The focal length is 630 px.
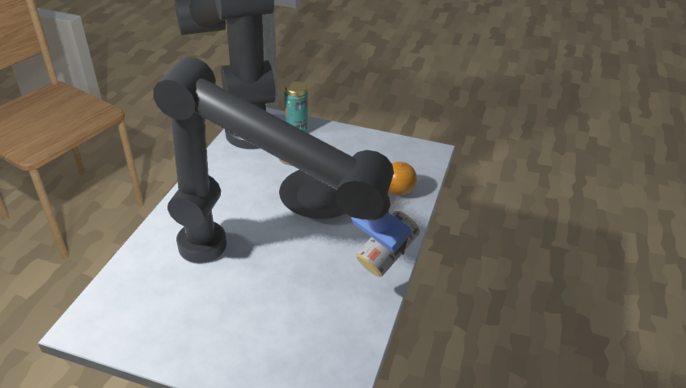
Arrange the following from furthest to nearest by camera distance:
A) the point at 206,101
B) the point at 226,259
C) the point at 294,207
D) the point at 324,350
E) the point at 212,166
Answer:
the point at 212,166
the point at 294,207
the point at 226,259
the point at 324,350
the point at 206,101

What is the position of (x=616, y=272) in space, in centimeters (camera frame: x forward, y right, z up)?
(243.1, 106.0, -30.5)

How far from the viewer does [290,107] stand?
64.80 inches

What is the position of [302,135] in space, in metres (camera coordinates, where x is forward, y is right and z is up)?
(1.043, -0.067, 0.097)

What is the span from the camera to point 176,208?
1.252 meters

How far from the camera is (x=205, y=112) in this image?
1079 millimetres

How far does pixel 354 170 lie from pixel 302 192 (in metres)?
0.527

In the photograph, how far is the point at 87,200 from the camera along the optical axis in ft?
8.816

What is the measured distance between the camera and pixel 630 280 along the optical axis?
2403mm

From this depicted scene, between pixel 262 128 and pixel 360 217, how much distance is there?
0.221 meters

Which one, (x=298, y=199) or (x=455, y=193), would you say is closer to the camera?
(x=298, y=199)

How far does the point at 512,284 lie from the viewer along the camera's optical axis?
2.373 metres

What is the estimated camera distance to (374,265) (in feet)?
3.868

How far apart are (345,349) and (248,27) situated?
0.758 meters

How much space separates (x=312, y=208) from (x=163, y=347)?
0.477 meters

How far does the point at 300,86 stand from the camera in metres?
1.634

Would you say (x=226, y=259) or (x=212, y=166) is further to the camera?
(x=212, y=166)

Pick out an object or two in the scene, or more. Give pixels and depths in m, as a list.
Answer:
- jar [296,105]: 1.637 m
